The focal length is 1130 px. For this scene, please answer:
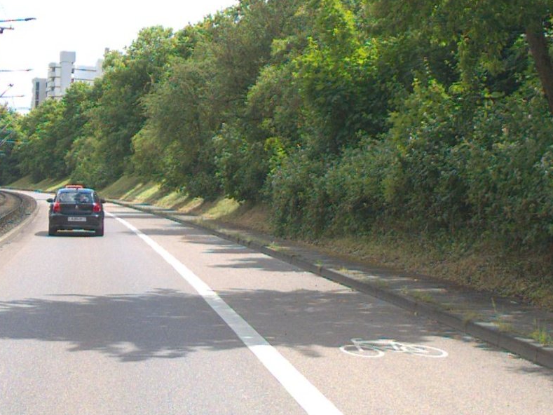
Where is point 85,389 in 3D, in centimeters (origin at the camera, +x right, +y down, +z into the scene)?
(-146, 133, 857)

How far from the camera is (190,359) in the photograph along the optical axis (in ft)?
33.6

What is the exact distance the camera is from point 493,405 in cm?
847

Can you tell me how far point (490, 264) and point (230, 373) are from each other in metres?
8.70

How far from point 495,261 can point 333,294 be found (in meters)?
2.58

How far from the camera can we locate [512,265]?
16166mm

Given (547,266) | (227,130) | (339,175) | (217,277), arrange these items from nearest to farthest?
1. (547,266)
2. (217,277)
3. (339,175)
4. (227,130)

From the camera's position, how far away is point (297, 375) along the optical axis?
947cm

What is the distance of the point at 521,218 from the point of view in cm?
1593

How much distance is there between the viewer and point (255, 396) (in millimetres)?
8428

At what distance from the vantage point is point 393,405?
27.5 ft

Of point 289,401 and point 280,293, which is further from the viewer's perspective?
point 280,293

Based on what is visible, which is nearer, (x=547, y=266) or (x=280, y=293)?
(x=547, y=266)

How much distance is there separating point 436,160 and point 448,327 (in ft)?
24.6

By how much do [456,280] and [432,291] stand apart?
2042 mm

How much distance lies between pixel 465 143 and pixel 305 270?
382 cm

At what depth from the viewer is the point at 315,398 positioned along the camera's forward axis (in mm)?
8483

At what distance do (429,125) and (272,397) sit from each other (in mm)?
13447

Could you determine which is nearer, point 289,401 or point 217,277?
point 289,401

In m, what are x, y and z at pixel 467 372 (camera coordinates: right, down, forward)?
(1.61, 1.33, 9.91)

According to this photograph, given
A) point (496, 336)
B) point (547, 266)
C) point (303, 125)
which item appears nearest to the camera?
point (496, 336)

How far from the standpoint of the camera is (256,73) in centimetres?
4082

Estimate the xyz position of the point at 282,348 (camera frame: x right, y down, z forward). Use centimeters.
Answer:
(5, 130, 1107)
